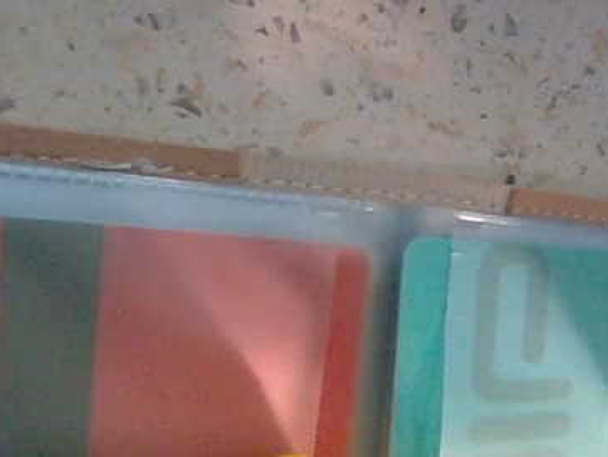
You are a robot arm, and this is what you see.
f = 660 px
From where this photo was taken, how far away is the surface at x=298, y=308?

0.097 meters

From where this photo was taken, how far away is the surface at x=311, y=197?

0.099 meters

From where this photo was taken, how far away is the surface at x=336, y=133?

0.100 meters

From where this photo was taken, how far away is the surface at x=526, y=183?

0.110 meters

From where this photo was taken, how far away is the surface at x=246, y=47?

0.096 meters

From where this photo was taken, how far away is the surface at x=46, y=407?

0.087 meters

